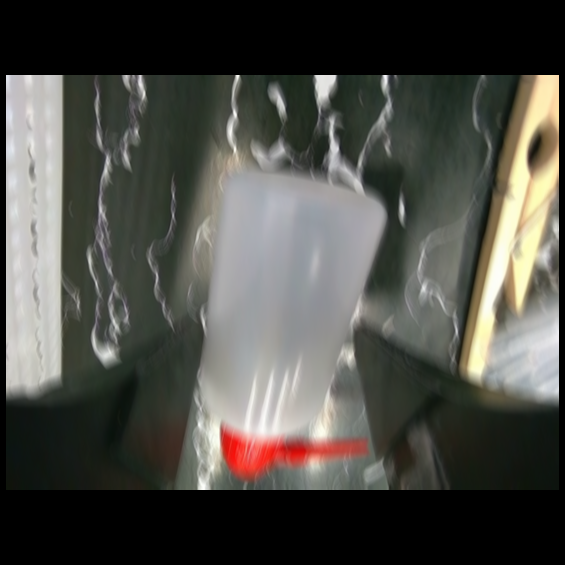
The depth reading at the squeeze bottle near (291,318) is 11 centimeters.
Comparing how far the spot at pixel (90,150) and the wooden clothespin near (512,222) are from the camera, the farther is the spot at pixel (90,150).
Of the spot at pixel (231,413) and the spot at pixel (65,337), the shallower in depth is the spot at pixel (231,413).
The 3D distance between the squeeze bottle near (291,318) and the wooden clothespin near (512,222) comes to 10 centimeters.
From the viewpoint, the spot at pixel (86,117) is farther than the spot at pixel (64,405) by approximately 9 centimeters.
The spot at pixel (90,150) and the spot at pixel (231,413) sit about 13 centimeters from each other.
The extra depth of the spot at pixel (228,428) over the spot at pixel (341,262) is 3 centimeters.
